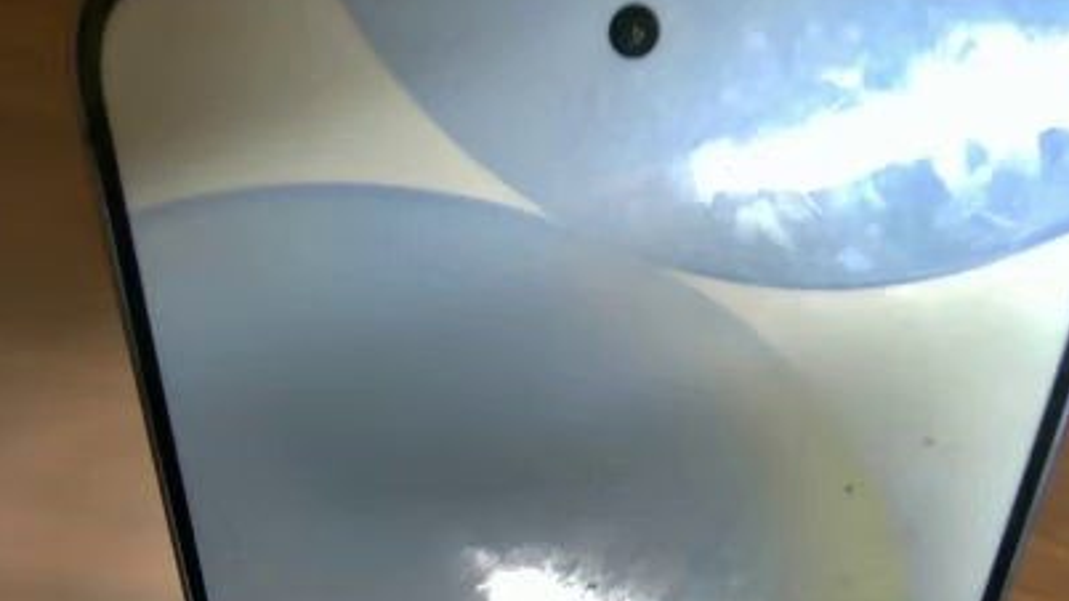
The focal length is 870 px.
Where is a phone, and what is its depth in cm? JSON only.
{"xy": [618, 235], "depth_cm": 6.3}
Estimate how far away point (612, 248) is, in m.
0.064
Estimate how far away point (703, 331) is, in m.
0.067
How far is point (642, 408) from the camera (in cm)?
7.0
